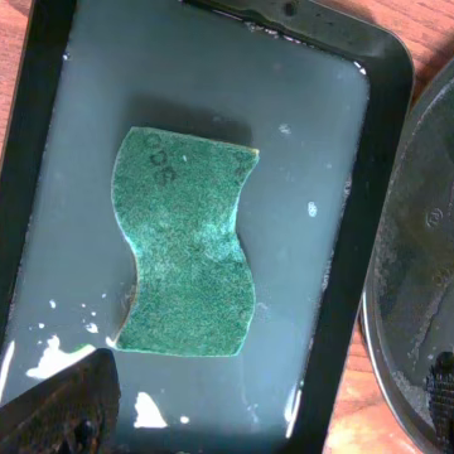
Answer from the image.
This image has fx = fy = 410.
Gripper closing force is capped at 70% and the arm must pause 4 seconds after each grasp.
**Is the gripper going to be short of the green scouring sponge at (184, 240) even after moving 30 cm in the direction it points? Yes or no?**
no

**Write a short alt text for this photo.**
A wavy-sided green scouring sponge lies in a black-rimmed tray on a wooden surface, beside a dark round pan.

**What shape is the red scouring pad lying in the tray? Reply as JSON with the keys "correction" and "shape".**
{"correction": "The pad is green, not red", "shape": "wavy, with curved sides"}

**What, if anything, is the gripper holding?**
Nothing

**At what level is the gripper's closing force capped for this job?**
The gripper's closing force is capped at 70%.

